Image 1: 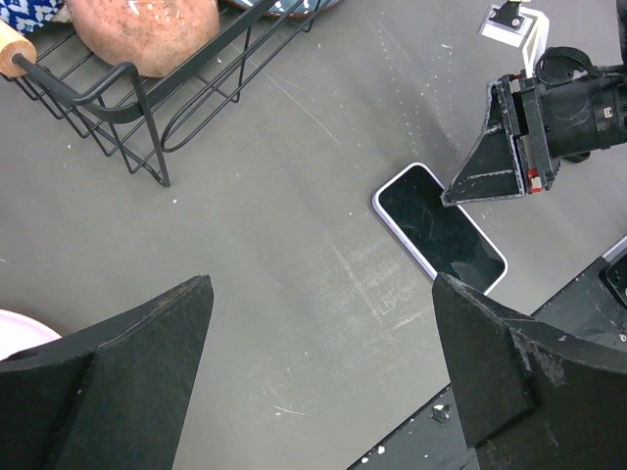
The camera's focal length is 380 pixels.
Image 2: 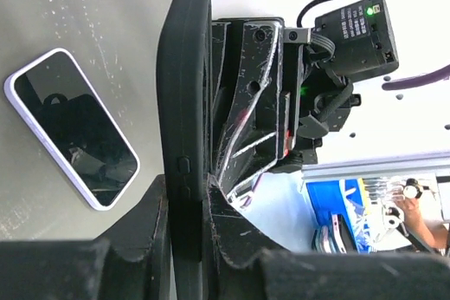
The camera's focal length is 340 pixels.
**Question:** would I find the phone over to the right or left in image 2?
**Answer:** left

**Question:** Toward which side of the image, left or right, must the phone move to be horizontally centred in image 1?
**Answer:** left

